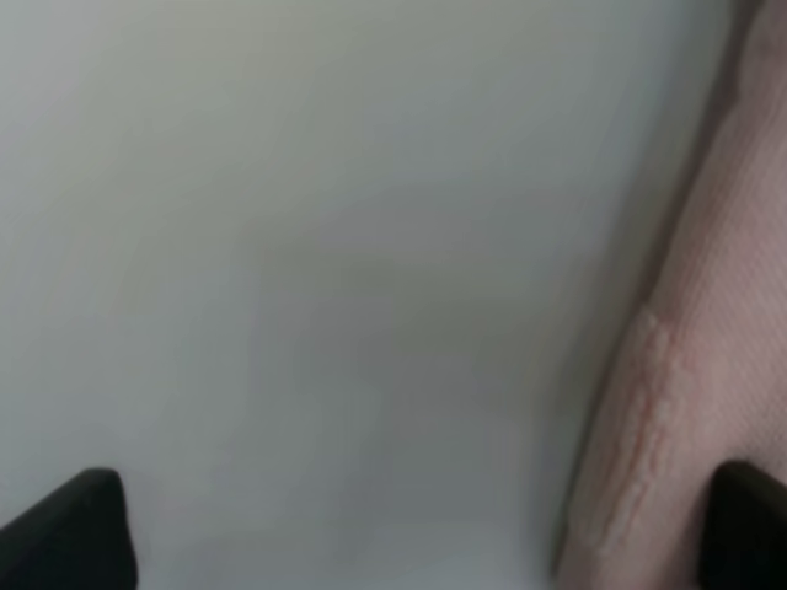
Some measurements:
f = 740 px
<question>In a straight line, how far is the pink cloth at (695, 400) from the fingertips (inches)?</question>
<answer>That's about 1.7 in.</answer>
